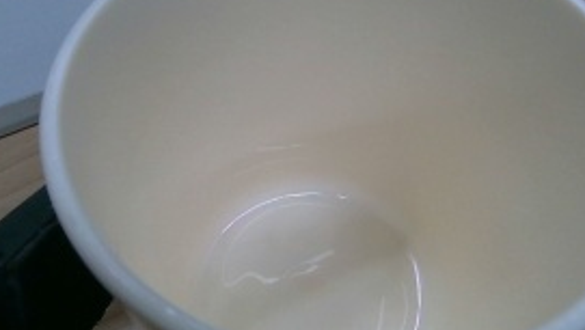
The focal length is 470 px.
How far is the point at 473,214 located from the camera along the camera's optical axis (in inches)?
4.06

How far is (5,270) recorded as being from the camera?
2.37 inches

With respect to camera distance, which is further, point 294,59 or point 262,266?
point 262,266

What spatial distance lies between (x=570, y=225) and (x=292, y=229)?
0.077m

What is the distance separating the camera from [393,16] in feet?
0.322

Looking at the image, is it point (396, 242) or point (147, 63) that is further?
point (396, 242)

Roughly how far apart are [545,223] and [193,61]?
7.2cm

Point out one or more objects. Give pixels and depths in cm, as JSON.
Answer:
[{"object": "cream paper cup", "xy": [357, 167], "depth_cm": 13.7}]

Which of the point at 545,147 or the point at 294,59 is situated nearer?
the point at 545,147

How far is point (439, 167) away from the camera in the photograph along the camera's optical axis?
11.4 centimetres

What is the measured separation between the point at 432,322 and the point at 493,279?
2.5 cm

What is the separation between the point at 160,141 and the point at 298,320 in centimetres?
5.8

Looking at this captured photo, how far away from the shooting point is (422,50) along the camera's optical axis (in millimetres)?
100

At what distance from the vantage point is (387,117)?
119 millimetres

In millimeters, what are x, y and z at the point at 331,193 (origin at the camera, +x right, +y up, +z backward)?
(12, -9, -145)

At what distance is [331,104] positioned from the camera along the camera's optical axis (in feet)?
0.395

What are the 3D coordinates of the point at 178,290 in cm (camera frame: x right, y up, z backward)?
(-2.8, -3.1, -11.5)

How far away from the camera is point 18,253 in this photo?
6.3 centimetres
